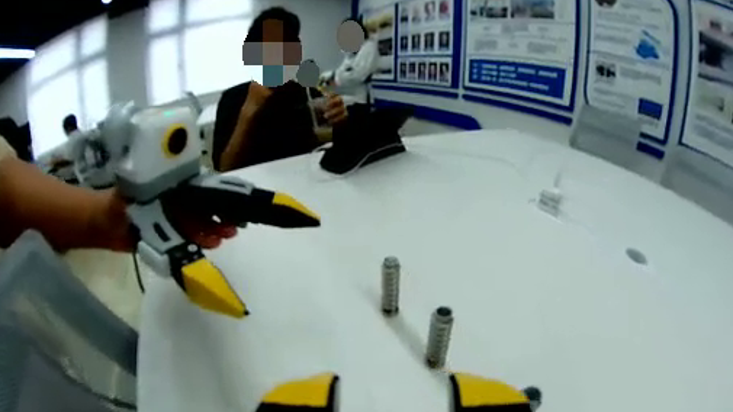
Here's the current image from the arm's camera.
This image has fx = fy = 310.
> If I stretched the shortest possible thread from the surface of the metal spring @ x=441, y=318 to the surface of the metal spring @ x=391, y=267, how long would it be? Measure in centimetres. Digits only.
6
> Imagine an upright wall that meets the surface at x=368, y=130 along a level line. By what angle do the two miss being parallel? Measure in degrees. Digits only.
29
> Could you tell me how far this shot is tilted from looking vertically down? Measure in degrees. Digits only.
65
